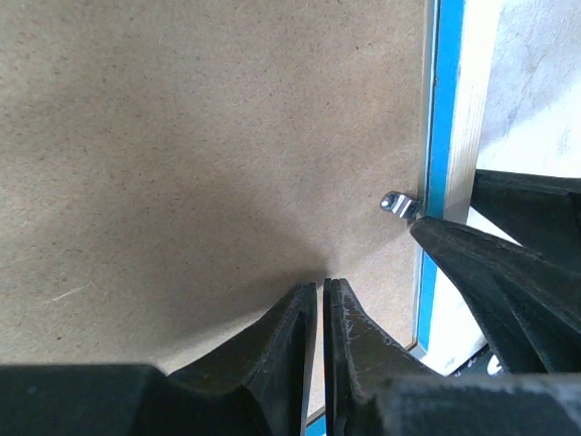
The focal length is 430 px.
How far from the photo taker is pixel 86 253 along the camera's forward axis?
0.10 m

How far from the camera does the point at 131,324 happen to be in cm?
11.7

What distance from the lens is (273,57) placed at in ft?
0.31

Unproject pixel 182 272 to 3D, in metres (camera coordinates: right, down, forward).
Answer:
(-0.027, 0.014, 0.116)

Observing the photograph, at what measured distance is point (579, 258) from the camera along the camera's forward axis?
0.447 feet

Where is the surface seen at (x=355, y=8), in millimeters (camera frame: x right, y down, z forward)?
(15, -48, 98)

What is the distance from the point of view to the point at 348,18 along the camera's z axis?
0.10 meters

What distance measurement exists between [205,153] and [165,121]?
1.2 centimetres

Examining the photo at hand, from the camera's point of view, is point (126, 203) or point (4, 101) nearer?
point (4, 101)

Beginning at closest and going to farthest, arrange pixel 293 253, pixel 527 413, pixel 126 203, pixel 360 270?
pixel 527 413 → pixel 126 203 → pixel 293 253 → pixel 360 270

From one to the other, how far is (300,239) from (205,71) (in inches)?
2.38

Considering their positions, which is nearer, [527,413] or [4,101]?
[527,413]

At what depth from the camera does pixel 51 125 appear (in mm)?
82

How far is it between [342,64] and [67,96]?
5.9cm

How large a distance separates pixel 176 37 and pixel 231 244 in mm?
55

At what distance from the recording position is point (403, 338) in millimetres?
214

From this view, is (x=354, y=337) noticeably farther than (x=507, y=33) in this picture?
No

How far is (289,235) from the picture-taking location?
0.427 feet

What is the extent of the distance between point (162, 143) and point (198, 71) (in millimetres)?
17

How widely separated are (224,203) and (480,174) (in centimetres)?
9.7

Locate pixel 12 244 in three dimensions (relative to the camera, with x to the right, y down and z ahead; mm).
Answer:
(-54, 5, 91)

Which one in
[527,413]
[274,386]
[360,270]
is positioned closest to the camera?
[527,413]

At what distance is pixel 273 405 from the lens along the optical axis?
0.07 meters
